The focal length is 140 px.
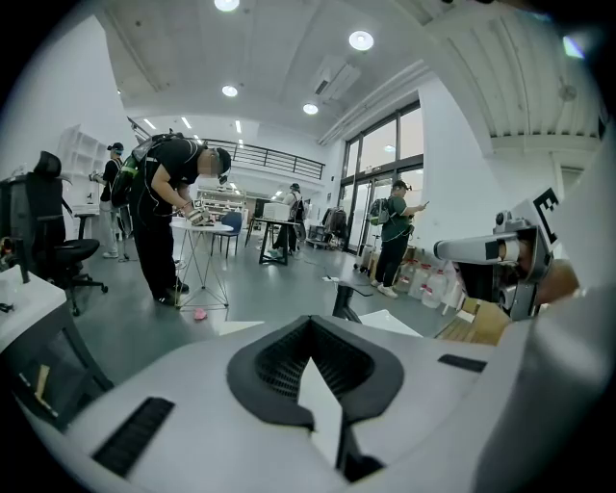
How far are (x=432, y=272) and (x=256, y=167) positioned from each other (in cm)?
610.2

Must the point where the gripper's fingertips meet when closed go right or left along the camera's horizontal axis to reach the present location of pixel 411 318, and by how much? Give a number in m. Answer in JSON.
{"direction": "right", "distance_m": 1.118}

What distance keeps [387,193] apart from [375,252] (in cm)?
195.7

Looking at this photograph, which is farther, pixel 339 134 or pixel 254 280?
pixel 339 134

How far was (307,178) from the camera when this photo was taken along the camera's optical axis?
5.789 metres

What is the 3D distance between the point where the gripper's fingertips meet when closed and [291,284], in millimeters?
1711

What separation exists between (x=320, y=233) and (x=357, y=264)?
3.301 m

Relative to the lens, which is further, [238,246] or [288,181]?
[288,181]

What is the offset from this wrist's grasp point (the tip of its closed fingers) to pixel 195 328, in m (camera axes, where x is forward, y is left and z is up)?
(0.627, 0.754, -0.497)

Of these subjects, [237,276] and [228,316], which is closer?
[228,316]

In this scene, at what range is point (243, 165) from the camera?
487.6 cm

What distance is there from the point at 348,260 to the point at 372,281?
1.335 m

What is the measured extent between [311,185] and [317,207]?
1039mm

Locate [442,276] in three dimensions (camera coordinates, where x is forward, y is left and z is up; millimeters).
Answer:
(1493, -1761, -411)

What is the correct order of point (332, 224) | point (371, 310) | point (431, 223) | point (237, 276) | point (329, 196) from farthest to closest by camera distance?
point (329, 196), point (332, 224), point (431, 223), point (237, 276), point (371, 310)

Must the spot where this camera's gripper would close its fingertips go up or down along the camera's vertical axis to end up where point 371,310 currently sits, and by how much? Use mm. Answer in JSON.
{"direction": "down", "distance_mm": 650}

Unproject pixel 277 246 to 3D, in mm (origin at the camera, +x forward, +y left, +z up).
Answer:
(3186, 694, -5)

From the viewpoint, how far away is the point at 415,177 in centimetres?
266.6

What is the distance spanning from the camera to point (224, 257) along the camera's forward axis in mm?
2215

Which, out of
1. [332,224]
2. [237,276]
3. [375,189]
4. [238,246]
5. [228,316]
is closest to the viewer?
[228,316]

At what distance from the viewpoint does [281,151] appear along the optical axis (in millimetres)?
5454

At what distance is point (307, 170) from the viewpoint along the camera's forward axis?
5970mm

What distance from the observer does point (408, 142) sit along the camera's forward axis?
2711 millimetres

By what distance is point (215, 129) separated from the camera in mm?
4630

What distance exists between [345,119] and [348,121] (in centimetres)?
17.7

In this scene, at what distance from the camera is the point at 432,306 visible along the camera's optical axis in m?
1.502

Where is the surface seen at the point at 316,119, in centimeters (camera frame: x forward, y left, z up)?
(468.5, -29.3, 500.9)
